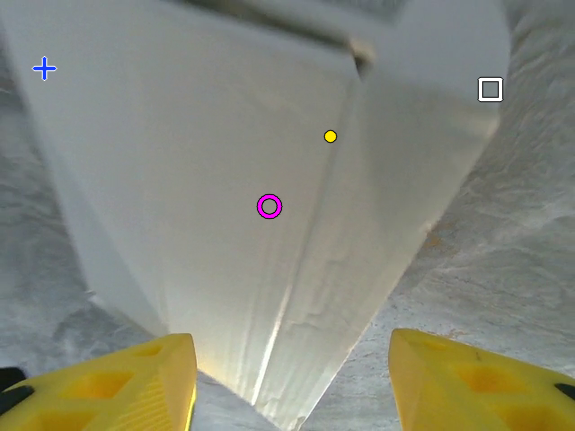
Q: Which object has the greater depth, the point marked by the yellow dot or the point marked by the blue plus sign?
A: point marked by the blue plus sign
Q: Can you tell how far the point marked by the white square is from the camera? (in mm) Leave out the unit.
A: 97
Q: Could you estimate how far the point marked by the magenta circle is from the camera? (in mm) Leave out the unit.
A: 149
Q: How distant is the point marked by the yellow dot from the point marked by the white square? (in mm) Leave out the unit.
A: 49
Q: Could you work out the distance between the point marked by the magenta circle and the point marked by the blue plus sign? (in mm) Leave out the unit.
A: 129
